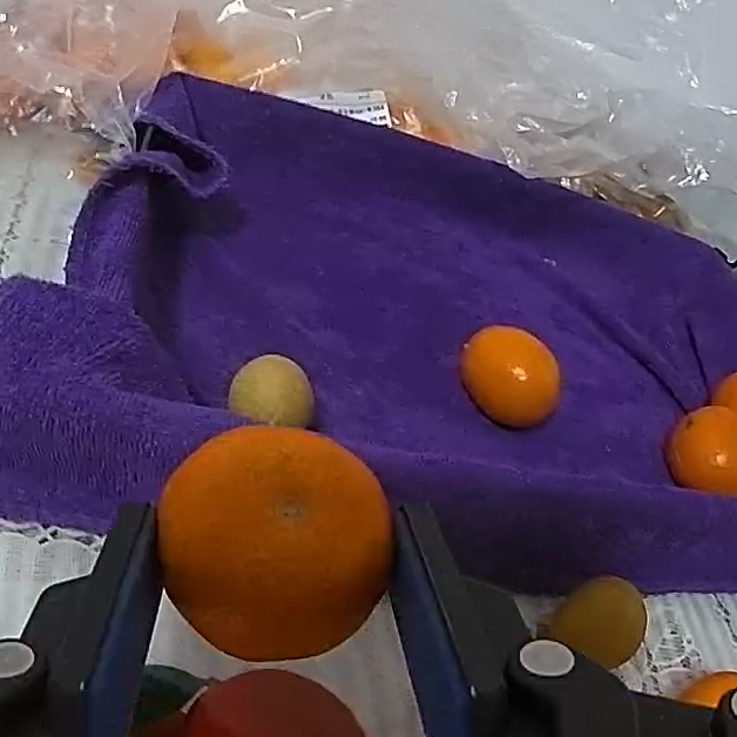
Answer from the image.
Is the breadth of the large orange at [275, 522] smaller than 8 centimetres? Yes
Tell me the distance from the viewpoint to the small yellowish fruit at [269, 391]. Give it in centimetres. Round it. Close to 19 centimetres.
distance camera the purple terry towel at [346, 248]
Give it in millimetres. The camera is 297 millimetres from the purple terry towel at [346, 248].
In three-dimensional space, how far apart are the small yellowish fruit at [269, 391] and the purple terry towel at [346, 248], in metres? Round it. It's about 0.12 metres.
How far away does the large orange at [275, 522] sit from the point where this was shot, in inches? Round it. It's about 4 inches away.
